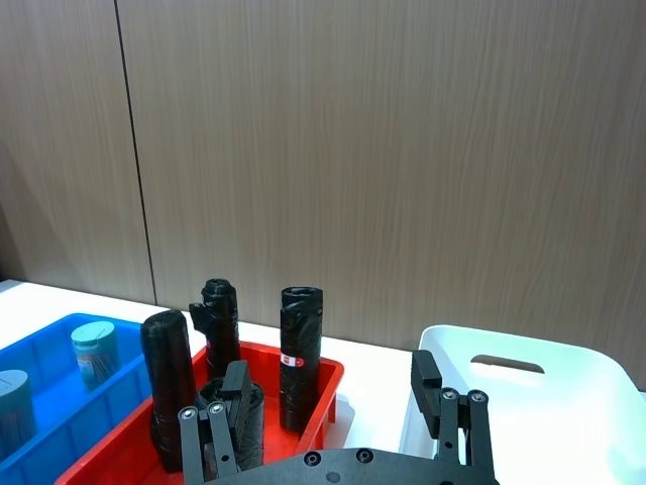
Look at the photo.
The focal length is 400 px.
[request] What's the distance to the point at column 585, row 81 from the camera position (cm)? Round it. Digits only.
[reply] 45
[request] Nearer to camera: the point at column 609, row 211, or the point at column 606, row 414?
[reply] point at column 606, row 414
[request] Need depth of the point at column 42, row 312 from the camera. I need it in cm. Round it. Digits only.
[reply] 72
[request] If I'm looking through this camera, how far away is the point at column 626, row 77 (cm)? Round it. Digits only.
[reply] 44
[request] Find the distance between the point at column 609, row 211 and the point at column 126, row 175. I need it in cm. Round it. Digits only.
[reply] 73
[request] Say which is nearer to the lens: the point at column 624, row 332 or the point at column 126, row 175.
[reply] point at column 624, row 332
